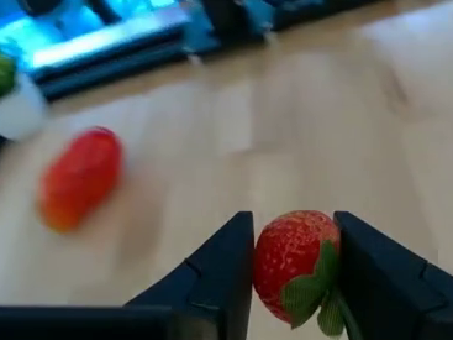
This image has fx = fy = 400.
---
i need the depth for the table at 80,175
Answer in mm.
about 420 millimetres

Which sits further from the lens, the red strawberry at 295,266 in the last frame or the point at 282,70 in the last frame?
the point at 282,70 in the last frame

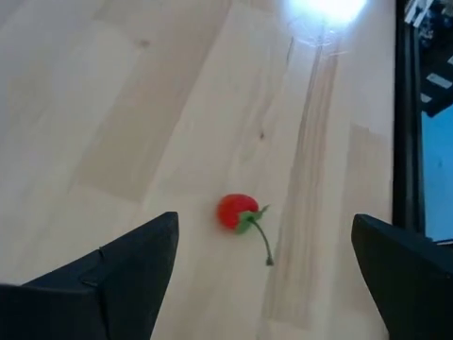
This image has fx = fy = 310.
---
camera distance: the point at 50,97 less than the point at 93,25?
yes

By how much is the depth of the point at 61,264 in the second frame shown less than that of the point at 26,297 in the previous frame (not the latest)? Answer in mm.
237 millimetres

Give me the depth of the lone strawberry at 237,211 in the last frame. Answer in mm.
about 198 millimetres

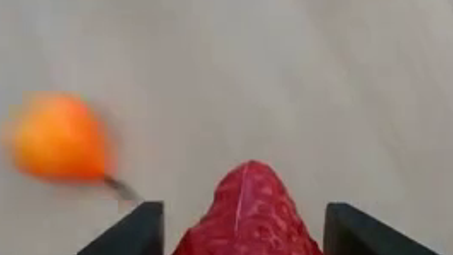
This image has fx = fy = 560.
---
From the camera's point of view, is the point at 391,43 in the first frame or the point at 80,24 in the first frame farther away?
the point at 80,24 in the first frame

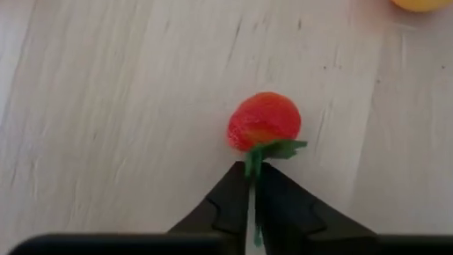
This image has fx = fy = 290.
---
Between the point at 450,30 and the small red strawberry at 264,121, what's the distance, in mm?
about 84 millimetres

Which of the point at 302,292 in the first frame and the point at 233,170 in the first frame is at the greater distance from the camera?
the point at 233,170 in the first frame

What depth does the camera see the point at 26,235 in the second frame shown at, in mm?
about 173 millimetres

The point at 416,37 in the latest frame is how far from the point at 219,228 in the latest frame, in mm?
about 106 millimetres

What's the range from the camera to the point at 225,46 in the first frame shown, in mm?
about 518 millimetres

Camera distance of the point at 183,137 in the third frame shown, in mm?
about 198 millimetres

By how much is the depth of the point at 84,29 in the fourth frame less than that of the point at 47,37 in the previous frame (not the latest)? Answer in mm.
100 millimetres

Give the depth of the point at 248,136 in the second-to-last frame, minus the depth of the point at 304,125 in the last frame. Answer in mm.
89 millimetres

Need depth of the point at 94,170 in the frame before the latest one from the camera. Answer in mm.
about 188 millimetres

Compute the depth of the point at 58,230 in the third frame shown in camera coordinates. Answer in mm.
about 196 millimetres

